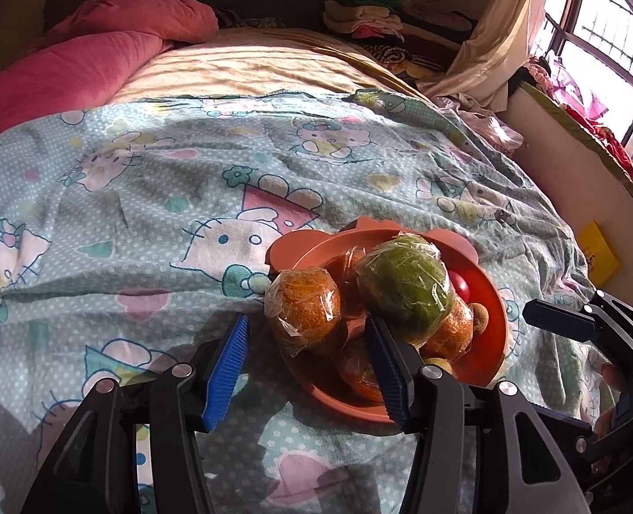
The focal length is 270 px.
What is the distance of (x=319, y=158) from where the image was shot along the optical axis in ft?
0.85

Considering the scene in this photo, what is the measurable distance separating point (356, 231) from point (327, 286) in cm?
7.3

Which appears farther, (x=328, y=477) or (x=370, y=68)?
(x=370, y=68)

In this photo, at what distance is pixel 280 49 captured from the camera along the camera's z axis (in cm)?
64.9

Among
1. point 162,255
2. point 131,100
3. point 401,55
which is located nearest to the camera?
point 162,255

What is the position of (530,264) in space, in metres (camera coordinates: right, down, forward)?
(0.212, 0.007, 0.206)

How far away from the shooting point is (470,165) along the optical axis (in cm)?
32.5

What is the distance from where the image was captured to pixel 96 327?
11.7 cm

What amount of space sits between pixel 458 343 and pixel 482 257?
0.329ft

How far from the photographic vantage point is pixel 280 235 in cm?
18.2

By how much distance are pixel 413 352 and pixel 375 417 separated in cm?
4.9

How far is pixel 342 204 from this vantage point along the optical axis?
0.20m

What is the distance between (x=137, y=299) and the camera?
0.435 ft

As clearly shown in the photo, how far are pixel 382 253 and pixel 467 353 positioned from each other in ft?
0.32

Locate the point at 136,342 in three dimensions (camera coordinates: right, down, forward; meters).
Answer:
(-0.100, 0.049, 0.122)

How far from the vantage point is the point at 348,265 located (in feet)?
0.49

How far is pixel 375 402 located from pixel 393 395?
0.06 m

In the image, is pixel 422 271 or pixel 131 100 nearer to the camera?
pixel 422 271

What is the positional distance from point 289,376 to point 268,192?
128 mm

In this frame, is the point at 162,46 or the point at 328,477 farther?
the point at 162,46

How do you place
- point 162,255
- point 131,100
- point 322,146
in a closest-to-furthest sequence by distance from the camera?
1. point 162,255
2. point 322,146
3. point 131,100

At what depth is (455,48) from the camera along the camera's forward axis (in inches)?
42.94

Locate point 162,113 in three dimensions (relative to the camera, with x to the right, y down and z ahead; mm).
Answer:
(-196, -185, 272)
